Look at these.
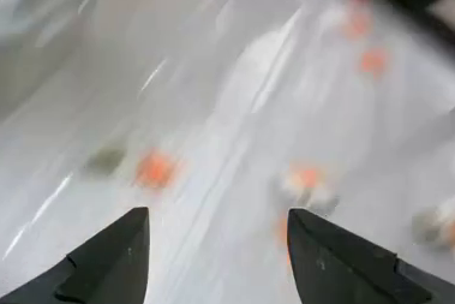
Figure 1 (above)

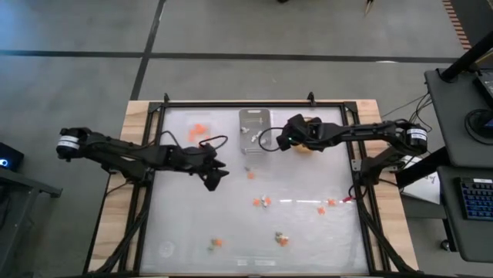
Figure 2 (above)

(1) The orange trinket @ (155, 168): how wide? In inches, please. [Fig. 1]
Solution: 1.0 inches
